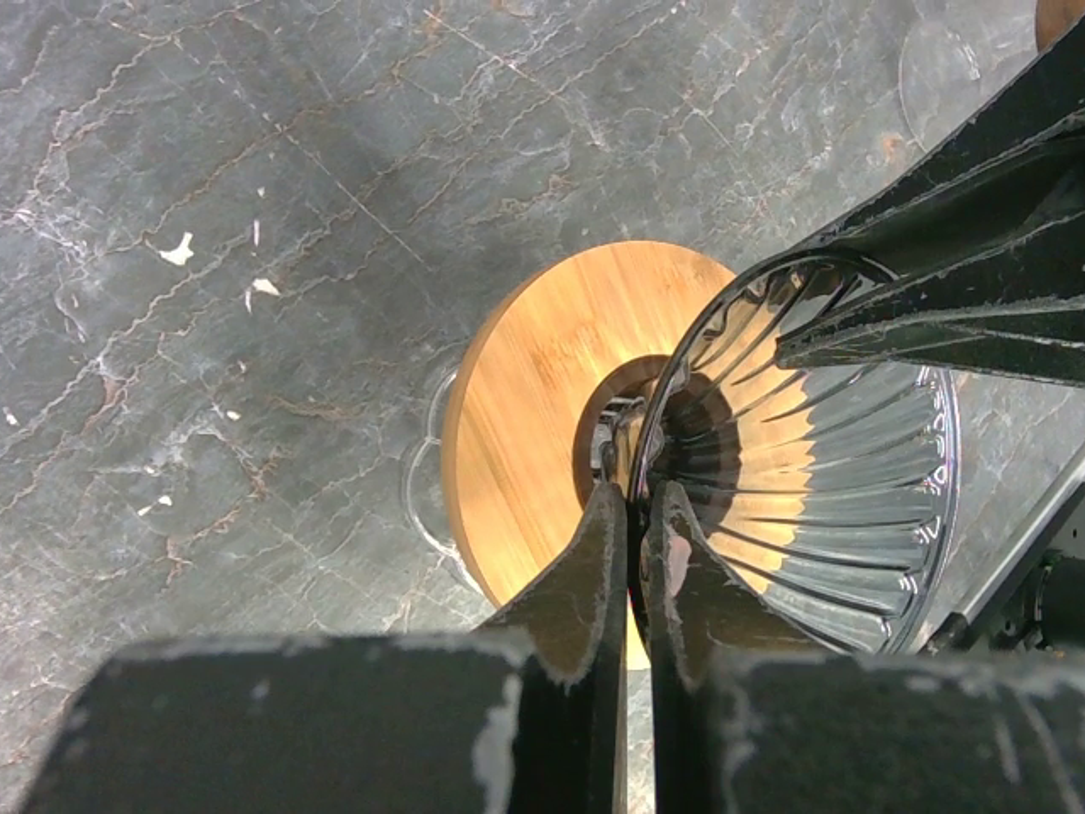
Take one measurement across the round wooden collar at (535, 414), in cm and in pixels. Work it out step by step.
True span ≈ 9.4 cm
Edges: (456, 545), (642, 241)
Span in pixels = sqrt((642 - 456)^2 + (545 - 241)^2) = 356 px
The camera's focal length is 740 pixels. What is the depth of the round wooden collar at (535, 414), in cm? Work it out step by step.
Depth = focal length * true span / span in pixels = 740 * 9.4 / 356 = 19.5 cm
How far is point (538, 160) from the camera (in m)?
0.290
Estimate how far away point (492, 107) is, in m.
0.279
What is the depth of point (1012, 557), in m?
0.486
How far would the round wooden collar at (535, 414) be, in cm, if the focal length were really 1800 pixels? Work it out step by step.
Depth = focal length * true span / span in pixels = 1800 * 9.4 / 356 = 47.5 cm
